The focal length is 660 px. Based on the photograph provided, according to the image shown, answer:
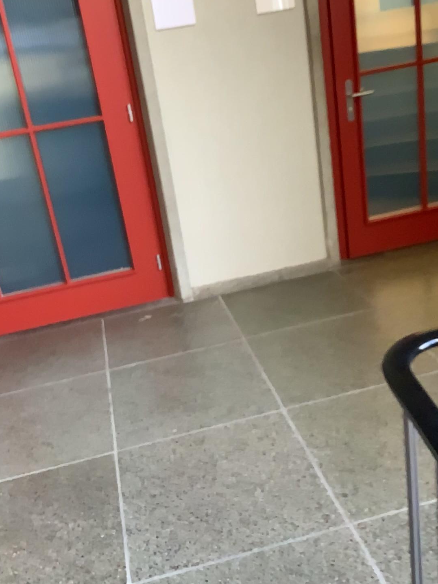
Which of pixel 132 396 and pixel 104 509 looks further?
pixel 132 396

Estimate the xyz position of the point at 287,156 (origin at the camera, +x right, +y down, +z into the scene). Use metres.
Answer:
(0.39, -0.77, 3.71)

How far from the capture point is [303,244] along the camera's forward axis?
392 cm

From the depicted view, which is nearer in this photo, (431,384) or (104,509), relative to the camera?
(104,509)

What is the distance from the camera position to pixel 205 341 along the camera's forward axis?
332cm

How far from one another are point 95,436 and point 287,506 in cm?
89

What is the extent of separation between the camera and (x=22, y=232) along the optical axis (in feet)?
11.8

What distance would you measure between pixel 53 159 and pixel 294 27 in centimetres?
148

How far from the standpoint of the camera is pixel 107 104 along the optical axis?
3.45m

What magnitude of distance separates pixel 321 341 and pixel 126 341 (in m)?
1.02

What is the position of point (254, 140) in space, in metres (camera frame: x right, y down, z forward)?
(0.20, -0.84, 3.63)

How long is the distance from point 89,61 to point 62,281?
1.22m

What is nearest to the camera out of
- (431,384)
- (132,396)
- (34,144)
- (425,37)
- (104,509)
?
(104,509)

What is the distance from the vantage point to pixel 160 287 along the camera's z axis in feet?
12.7

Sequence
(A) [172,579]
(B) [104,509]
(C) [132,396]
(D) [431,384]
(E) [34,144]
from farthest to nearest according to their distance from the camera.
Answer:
(E) [34,144]
(C) [132,396]
(D) [431,384]
(B) [104,509]
(A) [172,579]

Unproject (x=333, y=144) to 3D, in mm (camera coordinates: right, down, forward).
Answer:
(659, -852, 3742)

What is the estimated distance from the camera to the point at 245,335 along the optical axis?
3329mm

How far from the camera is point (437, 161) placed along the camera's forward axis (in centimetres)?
399

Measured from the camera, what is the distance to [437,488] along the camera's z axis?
4.11ft

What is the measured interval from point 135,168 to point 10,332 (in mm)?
1174

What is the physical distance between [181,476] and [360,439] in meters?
0.67

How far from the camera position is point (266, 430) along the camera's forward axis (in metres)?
2.58
